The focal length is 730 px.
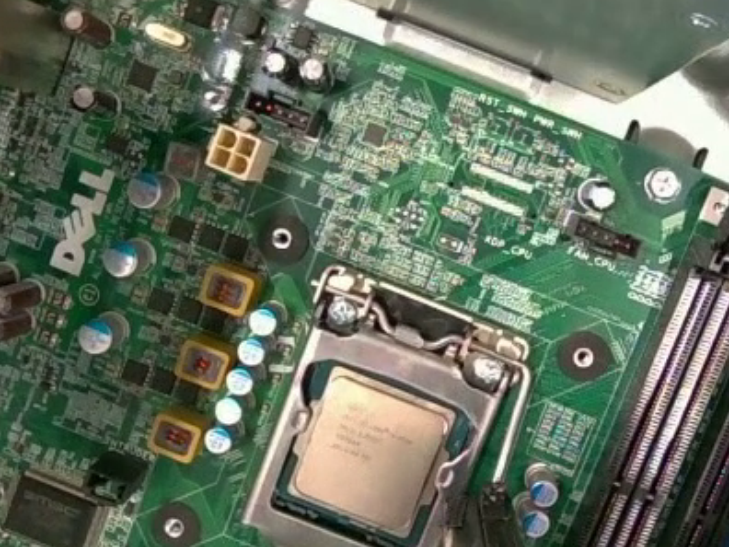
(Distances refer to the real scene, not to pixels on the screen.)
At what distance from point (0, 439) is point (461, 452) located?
112 millimetres

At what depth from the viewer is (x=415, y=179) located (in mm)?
167

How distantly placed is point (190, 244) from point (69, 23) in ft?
0.180

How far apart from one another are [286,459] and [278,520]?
1.5 centimetres

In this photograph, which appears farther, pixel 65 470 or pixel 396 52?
pixel 65 470

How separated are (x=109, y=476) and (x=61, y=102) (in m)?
0.088

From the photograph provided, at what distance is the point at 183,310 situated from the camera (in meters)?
0.177

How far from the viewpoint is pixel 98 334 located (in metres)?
0.171

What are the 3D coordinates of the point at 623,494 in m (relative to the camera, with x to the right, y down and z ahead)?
(0.059, 0.050, 0.162)

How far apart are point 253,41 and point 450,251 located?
6.6 centimetres

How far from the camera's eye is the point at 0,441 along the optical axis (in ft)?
0.613

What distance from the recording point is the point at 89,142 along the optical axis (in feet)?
0.580

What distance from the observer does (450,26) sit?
0.521 feet

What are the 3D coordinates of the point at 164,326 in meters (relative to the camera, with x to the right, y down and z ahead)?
(-0.047, 0.012, 0.179)

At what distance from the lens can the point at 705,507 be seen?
0.522 feet

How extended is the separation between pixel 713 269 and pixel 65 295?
0.148m

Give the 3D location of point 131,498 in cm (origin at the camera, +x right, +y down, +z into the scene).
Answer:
(-5.6, 5.4, 18.4)

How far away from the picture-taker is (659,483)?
0.523 ft

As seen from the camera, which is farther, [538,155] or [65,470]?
[65,470]

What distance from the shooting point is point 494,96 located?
0.536 ft

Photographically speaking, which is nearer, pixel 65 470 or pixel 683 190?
pixel 683 190
